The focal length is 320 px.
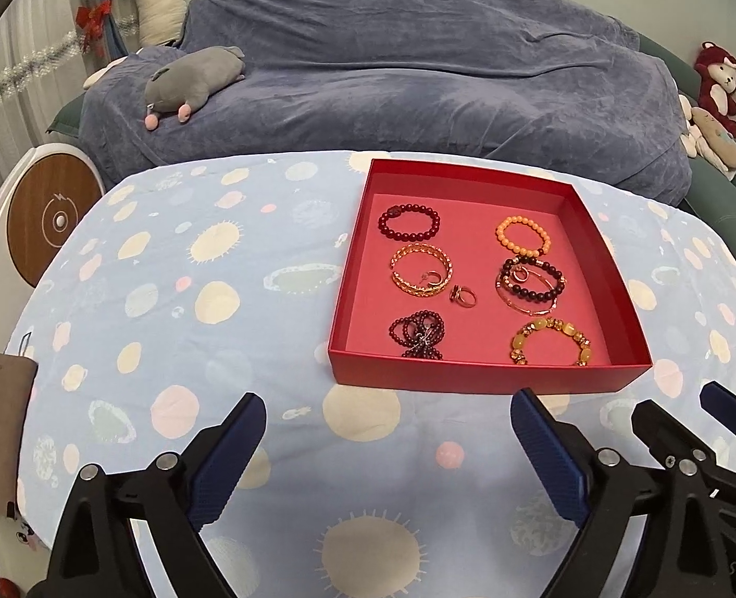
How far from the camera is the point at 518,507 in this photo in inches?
6.47

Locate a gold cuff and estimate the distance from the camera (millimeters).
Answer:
(420, 276), 287 millimeters

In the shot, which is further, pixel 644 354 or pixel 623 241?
pixel 623 241

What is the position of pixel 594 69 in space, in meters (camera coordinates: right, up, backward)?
(0.869, 0.914, -0.770)

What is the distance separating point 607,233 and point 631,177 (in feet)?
2.422

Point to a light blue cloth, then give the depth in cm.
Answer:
(177, 301), 27.7 cm

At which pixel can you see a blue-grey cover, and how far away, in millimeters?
[411,83], 793 millimeters

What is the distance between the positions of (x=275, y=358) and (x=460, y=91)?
903 mm

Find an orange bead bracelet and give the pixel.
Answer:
(522, 235)

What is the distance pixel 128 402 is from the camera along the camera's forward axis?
0.694 feet

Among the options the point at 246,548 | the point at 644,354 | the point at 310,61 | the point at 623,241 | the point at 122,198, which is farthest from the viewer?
the point at 310,61

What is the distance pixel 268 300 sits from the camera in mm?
275

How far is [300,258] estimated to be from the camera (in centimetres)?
30.5

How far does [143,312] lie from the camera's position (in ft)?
0.886

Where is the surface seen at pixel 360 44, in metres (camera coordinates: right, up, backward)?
(-0.042, 0.934, -0.902)

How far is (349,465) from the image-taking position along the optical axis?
19.1 centimetres

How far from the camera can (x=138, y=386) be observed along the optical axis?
0.728 ft

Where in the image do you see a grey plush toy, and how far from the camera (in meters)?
[192, 80], 0.721 meters

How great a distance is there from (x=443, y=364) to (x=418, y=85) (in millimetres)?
896

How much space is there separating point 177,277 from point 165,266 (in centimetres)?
3.2

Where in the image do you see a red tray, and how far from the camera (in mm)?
(484, 375), 190 mm

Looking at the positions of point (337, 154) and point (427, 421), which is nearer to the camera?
point (427, 421)

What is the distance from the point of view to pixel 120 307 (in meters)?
0.274
